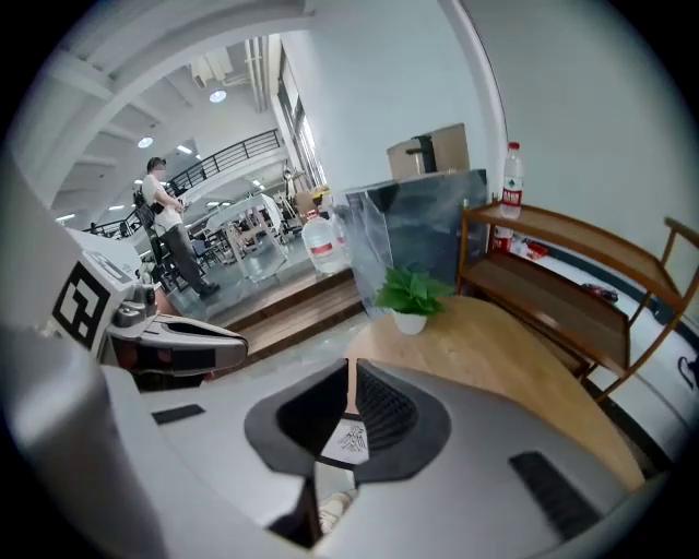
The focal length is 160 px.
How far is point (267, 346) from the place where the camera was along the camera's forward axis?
1.05m

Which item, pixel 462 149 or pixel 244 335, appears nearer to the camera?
pixel 462 149

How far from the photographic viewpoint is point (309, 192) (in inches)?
112.26

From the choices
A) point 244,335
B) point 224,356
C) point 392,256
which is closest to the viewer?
point 224,356

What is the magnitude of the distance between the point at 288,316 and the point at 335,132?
1.97 metres

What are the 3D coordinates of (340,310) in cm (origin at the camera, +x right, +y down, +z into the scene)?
(-8.7, 23.1, 117.3)

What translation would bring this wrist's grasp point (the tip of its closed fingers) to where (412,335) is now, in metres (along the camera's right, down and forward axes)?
(0.172, 0.105, 0.322)

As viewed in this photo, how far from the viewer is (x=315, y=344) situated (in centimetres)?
110.3

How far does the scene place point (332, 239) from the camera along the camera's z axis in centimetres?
137.8

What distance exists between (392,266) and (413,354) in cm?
25.1

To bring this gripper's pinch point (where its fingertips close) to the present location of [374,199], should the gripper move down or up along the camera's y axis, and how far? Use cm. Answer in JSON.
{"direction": "up", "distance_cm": 26.3}

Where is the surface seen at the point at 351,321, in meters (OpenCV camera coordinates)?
(-0.008, 0.316, 1.189)

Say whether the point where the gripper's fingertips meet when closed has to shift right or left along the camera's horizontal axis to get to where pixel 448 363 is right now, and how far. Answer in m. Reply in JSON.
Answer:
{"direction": "right", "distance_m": 0.232}

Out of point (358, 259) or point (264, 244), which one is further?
point (264, 244)

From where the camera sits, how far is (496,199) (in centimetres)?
51.6

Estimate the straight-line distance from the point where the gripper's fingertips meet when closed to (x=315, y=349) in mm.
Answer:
1080

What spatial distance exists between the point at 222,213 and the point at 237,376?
148.0 centimetres

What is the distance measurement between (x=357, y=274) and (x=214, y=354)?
85.8 centimetres

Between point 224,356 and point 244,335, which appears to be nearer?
point 224,356

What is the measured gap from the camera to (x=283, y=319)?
1.25 metres

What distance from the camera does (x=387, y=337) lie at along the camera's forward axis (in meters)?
0.45

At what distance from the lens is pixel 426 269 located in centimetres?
53.3

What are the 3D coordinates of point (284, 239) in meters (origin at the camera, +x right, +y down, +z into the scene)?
(-1.212, -0.697, 2.798)

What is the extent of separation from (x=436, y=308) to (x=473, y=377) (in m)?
0.18

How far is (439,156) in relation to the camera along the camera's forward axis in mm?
623

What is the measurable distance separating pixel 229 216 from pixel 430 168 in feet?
5.72

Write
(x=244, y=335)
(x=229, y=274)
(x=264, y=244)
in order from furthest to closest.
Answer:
(x=264, y=244) → (x=229, y=274) → (x=244, y=335)
